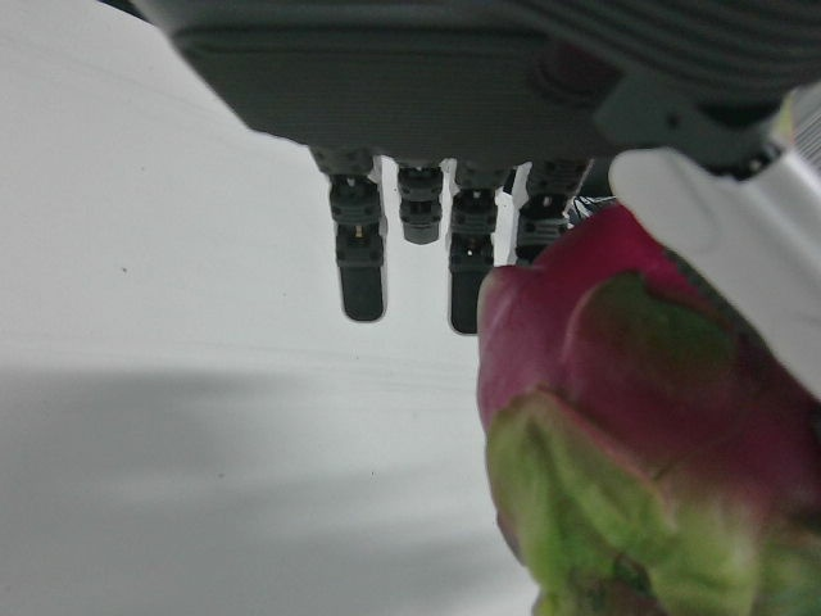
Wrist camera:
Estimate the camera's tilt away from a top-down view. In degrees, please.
About 60 deg
